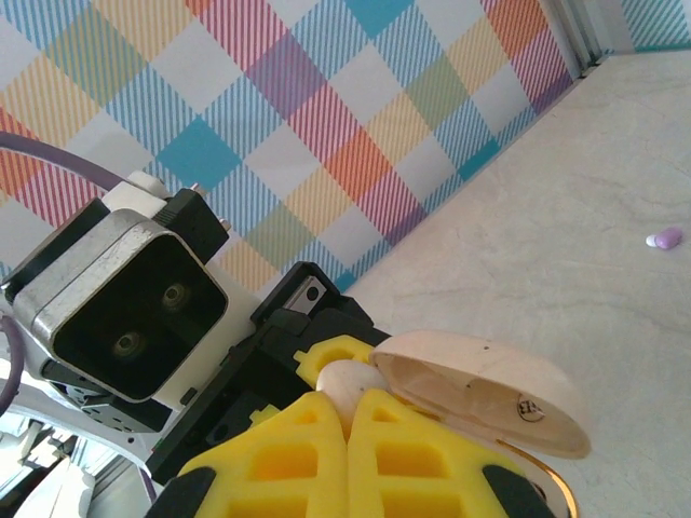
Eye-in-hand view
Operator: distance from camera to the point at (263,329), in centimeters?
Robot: 15.5 cm.
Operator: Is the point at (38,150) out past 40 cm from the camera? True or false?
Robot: False.
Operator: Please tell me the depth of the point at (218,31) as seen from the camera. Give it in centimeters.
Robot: 56.9 cm.
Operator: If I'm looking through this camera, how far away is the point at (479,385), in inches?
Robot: 3.7 in.
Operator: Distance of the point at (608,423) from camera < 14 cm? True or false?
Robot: False.
